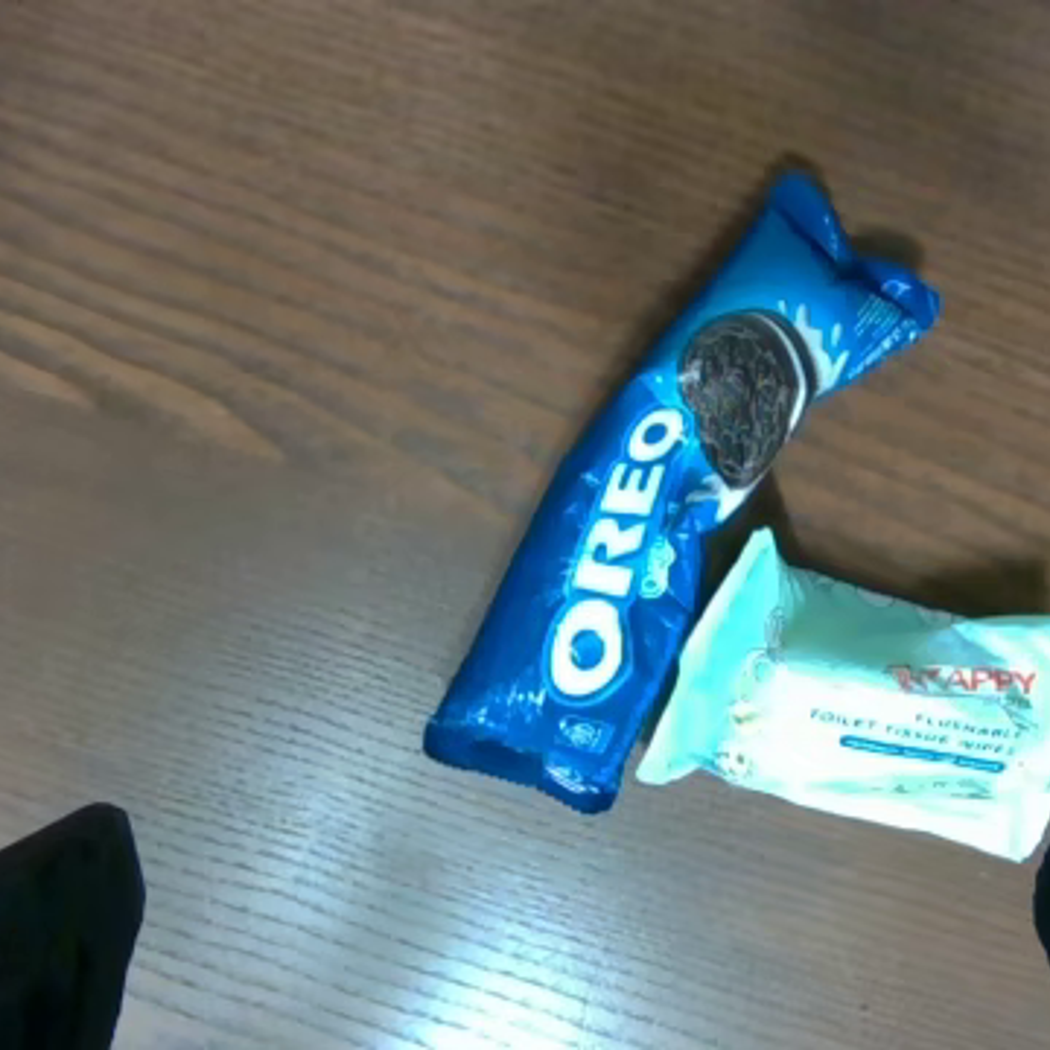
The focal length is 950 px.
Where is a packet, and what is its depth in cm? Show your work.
Position in the image: (879, 710)
Edges: (846, 814), (899, 602)
Size in pixels = sqrt((899 - 846)^2 + (814 - 602)^2) = 219 px
Physical size: about 6.4 cm
Depth = focal length * physical size / size in pixels = 950 * 6.4 / 219 = 27.8 cm
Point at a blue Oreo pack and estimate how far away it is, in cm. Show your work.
Position in the image: (806, 310)
Edges: (492, 775), (848, 241)
Size in pixels = sqrt((848 - 492)^2 + (775 - 241)^2) = 642 px
Physical size: about 18.8 cm
Depth = focal length * physical size / size in pixels = 950 * 18.8 / 642 = 27.8 cm
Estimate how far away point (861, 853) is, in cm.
30.2
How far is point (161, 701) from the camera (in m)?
0.29
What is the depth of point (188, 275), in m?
0.29
